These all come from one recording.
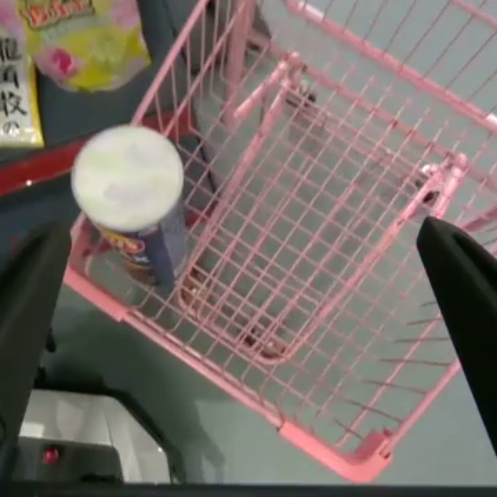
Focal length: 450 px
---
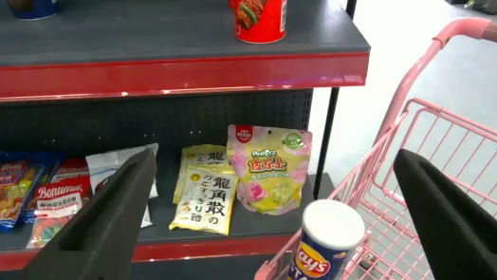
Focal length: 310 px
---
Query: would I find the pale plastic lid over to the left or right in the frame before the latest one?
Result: Left
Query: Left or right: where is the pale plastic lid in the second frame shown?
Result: Right
